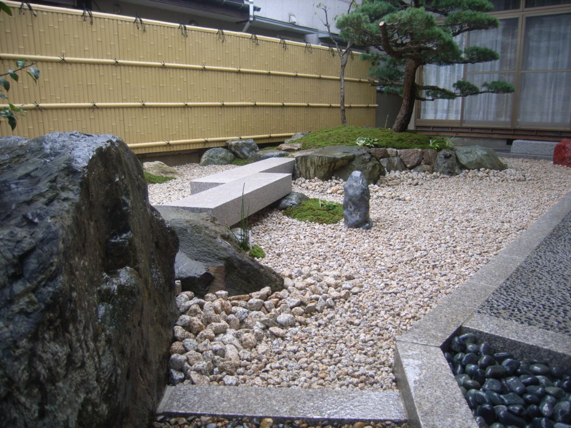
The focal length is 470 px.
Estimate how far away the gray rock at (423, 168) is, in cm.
808.6
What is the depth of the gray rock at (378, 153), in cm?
799.6
